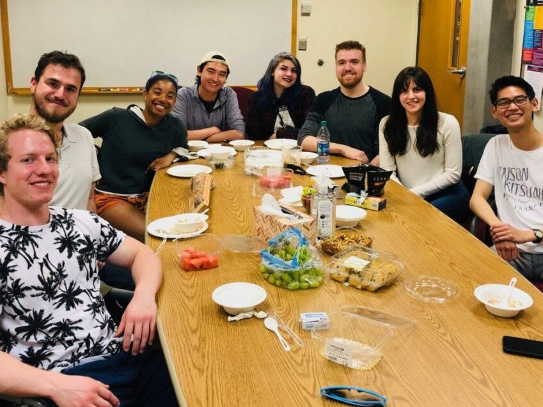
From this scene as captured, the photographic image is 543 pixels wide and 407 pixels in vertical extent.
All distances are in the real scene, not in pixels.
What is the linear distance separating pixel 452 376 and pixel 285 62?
2938 millimetres

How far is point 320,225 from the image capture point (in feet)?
6.08

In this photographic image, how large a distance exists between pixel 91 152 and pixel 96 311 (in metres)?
1.06

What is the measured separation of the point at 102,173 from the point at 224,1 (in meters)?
2.95

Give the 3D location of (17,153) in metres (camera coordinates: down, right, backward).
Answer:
(-0.13, -0.65, -1.45)

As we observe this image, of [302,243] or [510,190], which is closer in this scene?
[302,243]

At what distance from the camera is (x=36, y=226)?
4.80ft

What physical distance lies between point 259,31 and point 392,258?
4171 mm

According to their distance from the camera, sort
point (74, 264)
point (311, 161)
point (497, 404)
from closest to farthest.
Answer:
point (497, 404)
point (74, 264)
point (311, 161)

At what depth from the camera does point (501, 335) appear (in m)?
1.33

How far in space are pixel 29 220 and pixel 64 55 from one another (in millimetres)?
1050

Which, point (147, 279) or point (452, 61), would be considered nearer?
point (147, 279)

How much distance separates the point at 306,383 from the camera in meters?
1.15

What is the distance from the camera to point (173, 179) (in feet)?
9.24

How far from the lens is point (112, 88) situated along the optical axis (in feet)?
17.3

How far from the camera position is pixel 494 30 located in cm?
416

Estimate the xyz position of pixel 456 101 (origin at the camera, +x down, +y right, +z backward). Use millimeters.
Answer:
(-897, 1626, -4965)

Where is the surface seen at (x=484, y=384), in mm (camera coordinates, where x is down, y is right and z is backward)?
(365, 430, -1150)

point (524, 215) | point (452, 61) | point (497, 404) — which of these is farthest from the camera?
point (452, 61)

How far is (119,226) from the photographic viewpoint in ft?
9.30

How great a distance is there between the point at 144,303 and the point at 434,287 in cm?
79

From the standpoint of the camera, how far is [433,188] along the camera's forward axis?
2.87 metres

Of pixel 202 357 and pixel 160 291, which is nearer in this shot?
pixel 202 357
